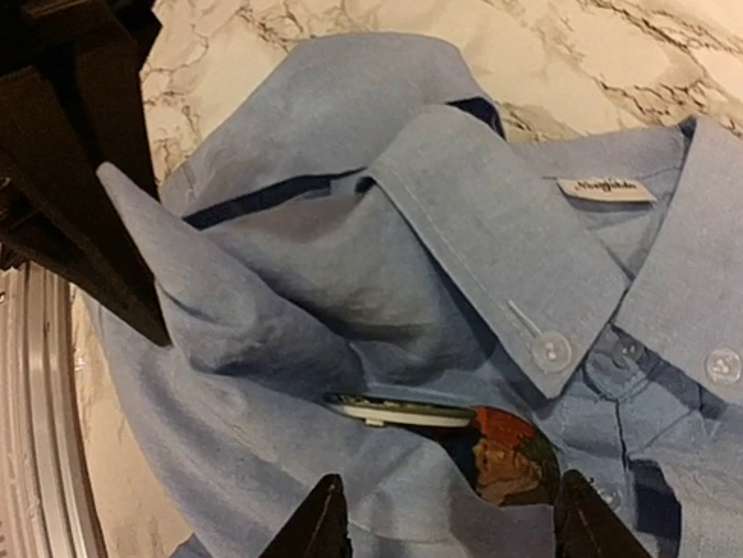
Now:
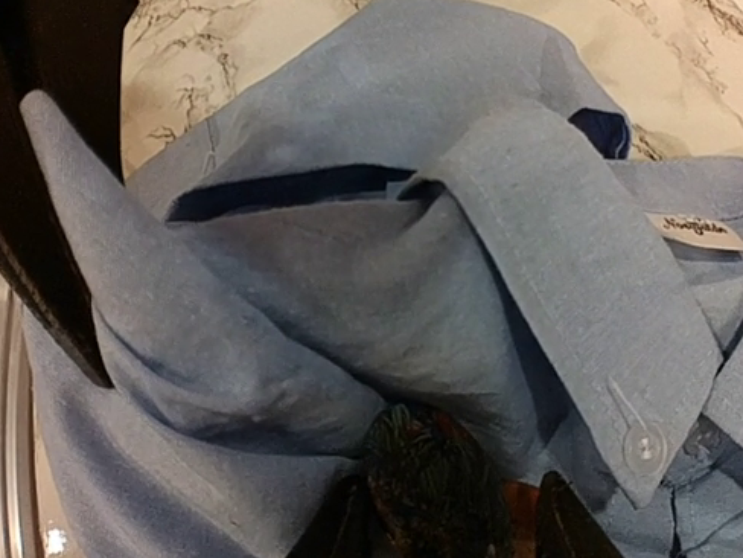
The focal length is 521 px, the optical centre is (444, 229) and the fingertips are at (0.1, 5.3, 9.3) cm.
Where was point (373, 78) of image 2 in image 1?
[303, 109]
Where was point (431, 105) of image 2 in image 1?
[348, 122]
